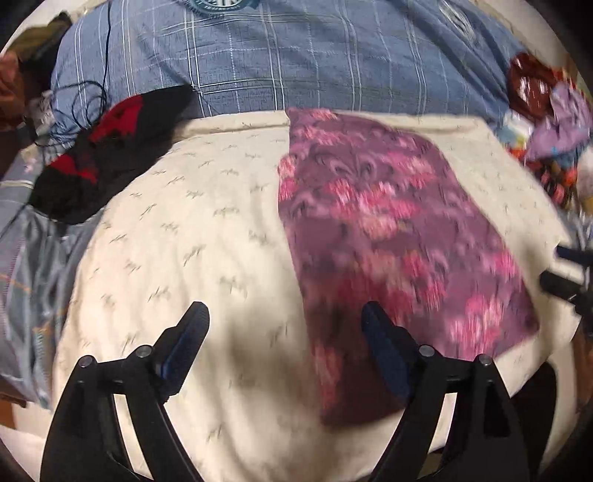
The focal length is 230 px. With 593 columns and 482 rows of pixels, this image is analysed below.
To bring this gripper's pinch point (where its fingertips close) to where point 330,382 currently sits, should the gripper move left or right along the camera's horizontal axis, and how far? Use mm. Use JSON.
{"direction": "right", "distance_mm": 22}

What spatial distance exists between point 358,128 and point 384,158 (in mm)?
54

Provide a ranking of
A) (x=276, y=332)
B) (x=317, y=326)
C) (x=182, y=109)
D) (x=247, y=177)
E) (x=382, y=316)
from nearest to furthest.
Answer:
(x=382, y=316) < (x=317, y=326) < (x=276, y=332) < (x=247, y=177) < (x=182, y=109)

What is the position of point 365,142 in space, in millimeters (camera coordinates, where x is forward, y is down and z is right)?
(207, -104, 77)

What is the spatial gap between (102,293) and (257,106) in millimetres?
378

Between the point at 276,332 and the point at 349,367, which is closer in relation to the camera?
the point at 349,367

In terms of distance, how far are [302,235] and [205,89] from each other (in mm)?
359

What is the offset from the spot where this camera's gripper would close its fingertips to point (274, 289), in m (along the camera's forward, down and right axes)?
(0.040, -0.001, -0.012)

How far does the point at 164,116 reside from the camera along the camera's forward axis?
306 millimetres

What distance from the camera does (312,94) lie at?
1.166ft

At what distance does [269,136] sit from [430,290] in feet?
1.016

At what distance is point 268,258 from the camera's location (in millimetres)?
186

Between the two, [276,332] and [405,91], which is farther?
[405,91]

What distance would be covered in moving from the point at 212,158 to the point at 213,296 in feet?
0.673

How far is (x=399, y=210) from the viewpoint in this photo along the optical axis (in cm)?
16.1

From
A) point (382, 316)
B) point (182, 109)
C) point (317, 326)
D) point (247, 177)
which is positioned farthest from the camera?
point (182, 109)

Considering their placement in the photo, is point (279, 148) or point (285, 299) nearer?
point (285, 299)

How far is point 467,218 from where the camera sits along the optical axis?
159 millimetres

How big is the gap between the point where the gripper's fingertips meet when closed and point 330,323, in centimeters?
2.7

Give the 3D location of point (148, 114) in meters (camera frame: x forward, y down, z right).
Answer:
(0.290, -0.224, -0.242)

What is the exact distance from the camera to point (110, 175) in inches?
10.15

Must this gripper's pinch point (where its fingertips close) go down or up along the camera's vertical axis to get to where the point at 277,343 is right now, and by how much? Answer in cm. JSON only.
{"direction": "down", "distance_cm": 3.3}

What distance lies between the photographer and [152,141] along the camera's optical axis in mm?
307

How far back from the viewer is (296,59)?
30.9 cm

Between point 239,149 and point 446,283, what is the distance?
296 millimetres

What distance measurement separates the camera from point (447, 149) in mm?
317

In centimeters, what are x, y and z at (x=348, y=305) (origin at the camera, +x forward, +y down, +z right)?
(12.0, 3.3, 3.2)
